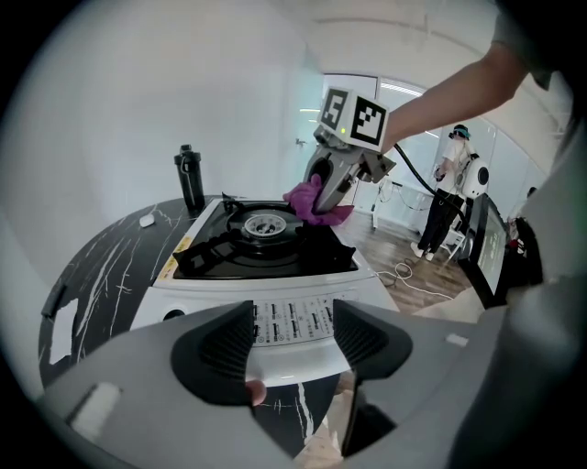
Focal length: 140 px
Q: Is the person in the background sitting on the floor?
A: No, the person in the background is standing.
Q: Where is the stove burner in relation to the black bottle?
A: The burner is on the stove to the right of the black bottle.
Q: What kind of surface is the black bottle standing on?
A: A black marble-patterned tabletop
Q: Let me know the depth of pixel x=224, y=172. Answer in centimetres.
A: 100.2 cm or so.
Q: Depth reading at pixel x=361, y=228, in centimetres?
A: Its depth is about 205.8 cm.
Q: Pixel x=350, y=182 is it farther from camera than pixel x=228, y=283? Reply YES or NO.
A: YES
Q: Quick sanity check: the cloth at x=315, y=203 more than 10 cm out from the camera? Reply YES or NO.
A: YES
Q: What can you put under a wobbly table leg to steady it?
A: A folded piece of cardboard
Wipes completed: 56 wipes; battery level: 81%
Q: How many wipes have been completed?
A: 56 wipes have been completed.
